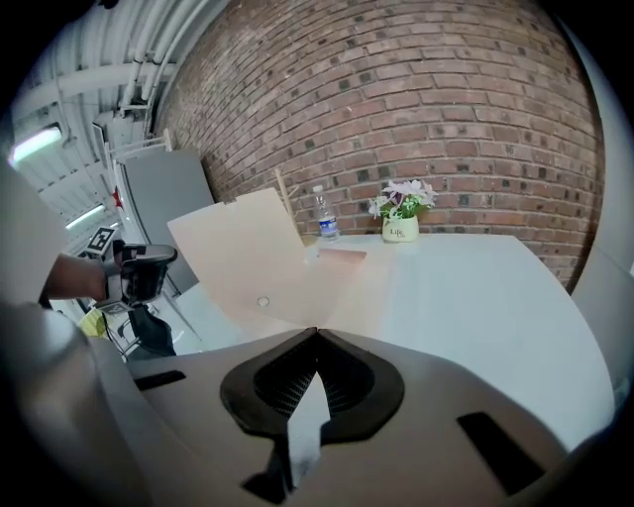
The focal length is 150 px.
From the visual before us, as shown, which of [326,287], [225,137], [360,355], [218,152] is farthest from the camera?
[218,152]

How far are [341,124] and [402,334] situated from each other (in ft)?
2.15

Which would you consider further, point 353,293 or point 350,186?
point 350,186

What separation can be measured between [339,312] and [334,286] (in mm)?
85

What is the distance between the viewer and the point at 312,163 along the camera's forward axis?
56.8 cm

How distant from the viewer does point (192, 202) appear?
775mm

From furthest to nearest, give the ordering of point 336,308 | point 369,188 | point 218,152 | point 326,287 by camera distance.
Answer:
point 218,152
point 369,188
point 326,287
point 336,308

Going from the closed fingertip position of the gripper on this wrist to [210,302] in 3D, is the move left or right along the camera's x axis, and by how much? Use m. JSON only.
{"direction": "left", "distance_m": 0.348}

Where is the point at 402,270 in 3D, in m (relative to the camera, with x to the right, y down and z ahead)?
(0.217, 0.041, 0.341)

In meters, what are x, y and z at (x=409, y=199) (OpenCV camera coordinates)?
(0.276, -0.162, 0.382)

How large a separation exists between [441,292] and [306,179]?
626mm

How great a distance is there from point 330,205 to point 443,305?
428 millimetres

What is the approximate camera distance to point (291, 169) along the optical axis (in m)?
0.62

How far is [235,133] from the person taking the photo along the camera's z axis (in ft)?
2.09

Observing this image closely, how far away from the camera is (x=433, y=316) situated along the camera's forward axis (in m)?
0.21

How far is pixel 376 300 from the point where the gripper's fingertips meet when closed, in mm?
227

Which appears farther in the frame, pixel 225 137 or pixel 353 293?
pixel 225 137

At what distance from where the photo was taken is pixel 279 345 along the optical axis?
0.266ft

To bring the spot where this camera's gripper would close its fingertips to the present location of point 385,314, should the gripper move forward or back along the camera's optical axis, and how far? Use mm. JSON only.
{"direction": "forward", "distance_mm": 143}

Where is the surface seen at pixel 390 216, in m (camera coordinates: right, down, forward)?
(0.235, -0.120, 0.431)

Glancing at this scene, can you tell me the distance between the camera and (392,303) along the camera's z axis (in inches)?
10.52

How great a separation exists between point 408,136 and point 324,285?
1.808 feet

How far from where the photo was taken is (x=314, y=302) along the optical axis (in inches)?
12.97

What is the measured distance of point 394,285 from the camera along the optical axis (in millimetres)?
307

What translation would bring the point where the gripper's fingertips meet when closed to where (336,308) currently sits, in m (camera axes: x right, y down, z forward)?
(0.049, 0.059, 0.191)

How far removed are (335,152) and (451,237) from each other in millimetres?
524

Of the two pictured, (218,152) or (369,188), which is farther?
(218,152)
